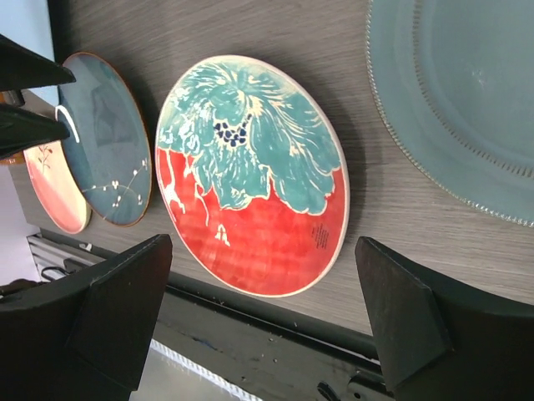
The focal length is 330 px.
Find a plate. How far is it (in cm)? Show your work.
Position in the image: (251, 169)
Edge pixels: (197, 63), (308, 287)
Size in pixels = √((308 − 197)² + (287 − 63)²) = 250 px
True size ≈ 20.8 cm
Distance from the camera = focal length × true size ÷ size in pixels = 330 × 20.8 ÷ 250 = 27.5 cm
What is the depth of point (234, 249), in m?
0.33
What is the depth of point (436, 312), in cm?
7.8
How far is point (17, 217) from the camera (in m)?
0.77
